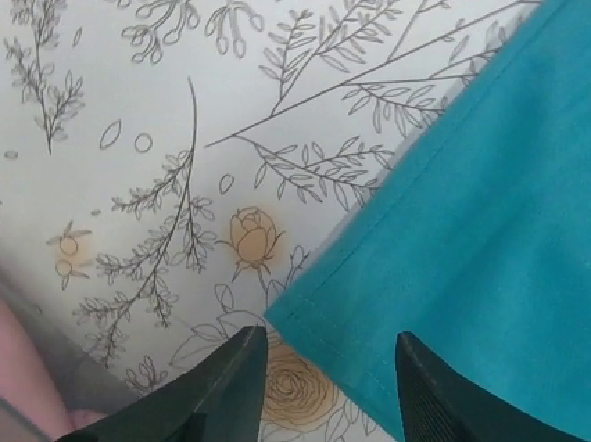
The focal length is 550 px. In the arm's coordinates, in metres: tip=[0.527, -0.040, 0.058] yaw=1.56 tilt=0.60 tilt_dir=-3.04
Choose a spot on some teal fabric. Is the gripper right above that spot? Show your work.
Teal fabric: pixel (579, 234)
Spot straight below the gripper: (336, 297)
Error right in the picture ≈ 0.079 m
Error up in the picture ≈ 0.022 m
Picture right, in the arm's axes = (cos(yaw), sin(yaw)) = (cos(1.56), sin(1.56)) = (0.011, 1.000)
Picture up, in the arm's axes = (-sin(yaw), cos(yaw)) = (-1.000, 0.011)
Move = error right * picture right + error up * picture up = 0.079 * (0.011, 1.000) + 0.022 * (-1.000, 0.011) = (-0.021, 0.079) m
Target = tip + move = (0.527, -0.040) + (-0.021, 0.079) = (0.506, 0.039) m
Length of the move = sqrt((-0.021)^2 + 0.079^2) = 0.082 m
Lined up (within 0.02 m)? 0.082 >= 0.02, so no
